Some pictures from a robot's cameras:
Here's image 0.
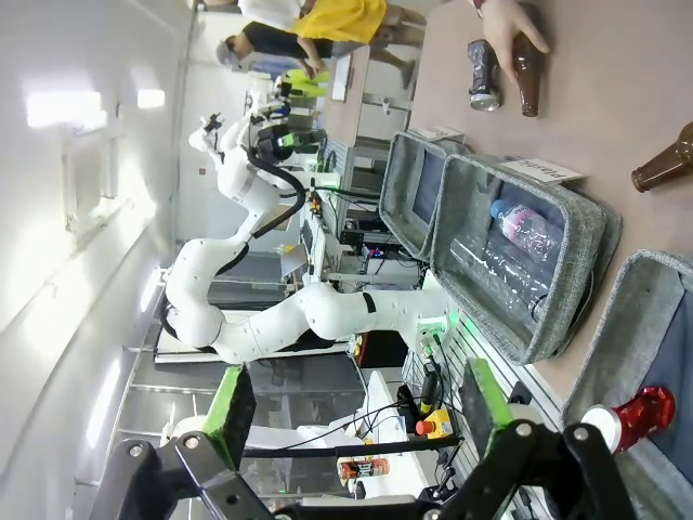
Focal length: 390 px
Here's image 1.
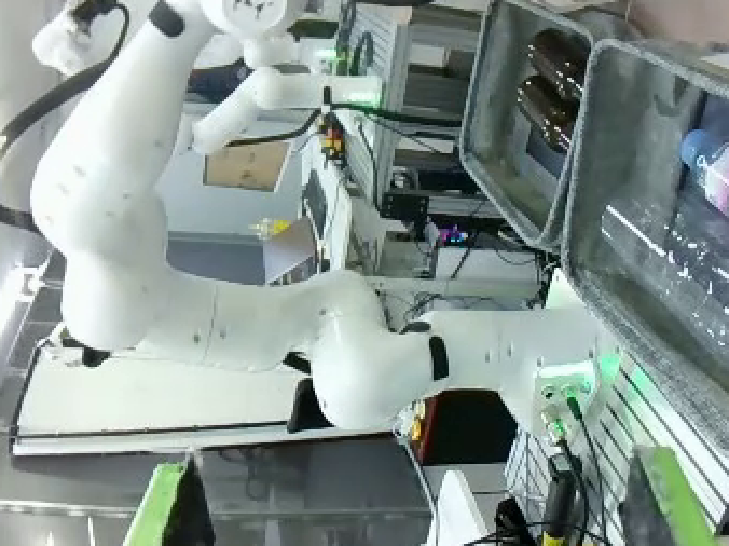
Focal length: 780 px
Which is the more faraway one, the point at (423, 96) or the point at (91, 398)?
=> point at (91, 398)
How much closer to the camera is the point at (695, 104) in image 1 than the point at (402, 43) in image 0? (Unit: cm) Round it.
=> 153
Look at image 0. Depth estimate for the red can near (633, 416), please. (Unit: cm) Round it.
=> 28
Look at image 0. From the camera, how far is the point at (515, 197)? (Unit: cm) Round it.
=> 58
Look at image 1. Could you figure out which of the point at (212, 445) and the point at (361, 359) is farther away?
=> point at (212, 445)
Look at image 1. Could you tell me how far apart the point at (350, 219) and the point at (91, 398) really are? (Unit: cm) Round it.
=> 205
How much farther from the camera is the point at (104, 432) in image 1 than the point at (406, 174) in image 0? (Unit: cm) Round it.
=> 269
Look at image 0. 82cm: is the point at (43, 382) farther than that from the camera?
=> Yes.
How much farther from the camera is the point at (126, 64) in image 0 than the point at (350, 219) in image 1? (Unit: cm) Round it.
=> 54
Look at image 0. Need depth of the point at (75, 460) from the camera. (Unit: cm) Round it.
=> 202
